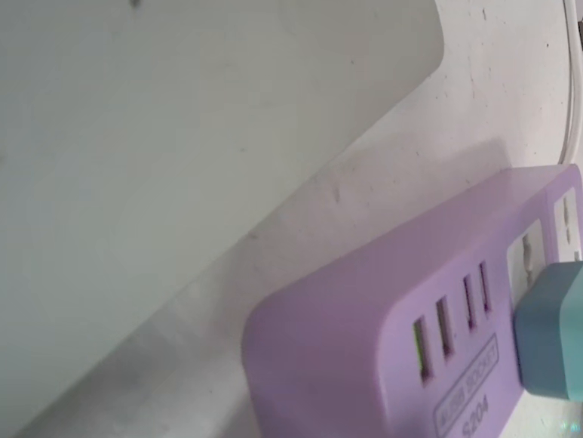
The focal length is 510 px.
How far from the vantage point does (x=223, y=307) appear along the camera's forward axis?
9.5 cm

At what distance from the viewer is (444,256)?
0.341 ft

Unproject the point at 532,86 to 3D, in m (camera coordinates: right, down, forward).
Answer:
(0.128, -0.067, 0.246)

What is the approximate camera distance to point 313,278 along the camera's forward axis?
0.107 metres

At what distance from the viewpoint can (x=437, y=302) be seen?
0.097 meters

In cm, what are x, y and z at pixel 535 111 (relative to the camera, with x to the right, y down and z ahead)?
(13.2, -5.5, 25.1)

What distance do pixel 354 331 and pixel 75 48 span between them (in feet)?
0.172

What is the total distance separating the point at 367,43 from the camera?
11.0 centimetres

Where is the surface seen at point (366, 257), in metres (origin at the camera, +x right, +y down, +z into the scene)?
(0.017, 0.008, 0.114)

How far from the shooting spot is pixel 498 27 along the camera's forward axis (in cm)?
20.5

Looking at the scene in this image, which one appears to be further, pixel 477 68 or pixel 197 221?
pixel 477 68

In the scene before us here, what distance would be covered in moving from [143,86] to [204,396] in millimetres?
48

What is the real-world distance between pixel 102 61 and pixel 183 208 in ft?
0.064

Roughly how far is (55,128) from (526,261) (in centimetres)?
11.6

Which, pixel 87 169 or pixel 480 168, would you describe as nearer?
pixel 87 169

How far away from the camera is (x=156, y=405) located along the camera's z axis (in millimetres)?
86

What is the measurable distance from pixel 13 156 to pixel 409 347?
0.199 ft

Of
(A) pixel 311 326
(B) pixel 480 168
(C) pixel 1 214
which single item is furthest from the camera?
(B) pixel 480 168

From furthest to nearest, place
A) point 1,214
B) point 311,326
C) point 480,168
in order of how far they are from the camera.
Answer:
point 480,168, point 311,326, point 1,214

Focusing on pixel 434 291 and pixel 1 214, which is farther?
pixel 434 291

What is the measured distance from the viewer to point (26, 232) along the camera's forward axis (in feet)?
0.210

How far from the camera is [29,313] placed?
65 millimetres
